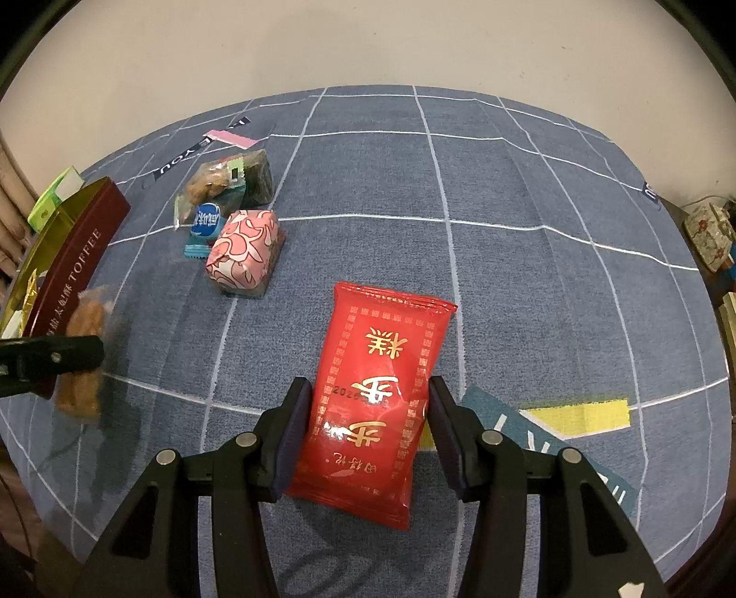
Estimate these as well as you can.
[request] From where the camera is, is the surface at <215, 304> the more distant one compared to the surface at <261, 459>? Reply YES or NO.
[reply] YES
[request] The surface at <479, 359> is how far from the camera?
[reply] Depth: 0.13 metres.
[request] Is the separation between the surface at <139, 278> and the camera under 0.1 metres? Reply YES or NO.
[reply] NO
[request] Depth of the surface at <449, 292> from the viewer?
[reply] 0.15 metres from the camera.
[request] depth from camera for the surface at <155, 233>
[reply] The depth is 0.19 metres.
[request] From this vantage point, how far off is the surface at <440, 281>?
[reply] Depth: 0.15 metres.
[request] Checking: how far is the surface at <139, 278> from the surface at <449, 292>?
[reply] Approximately 0.22 metres.
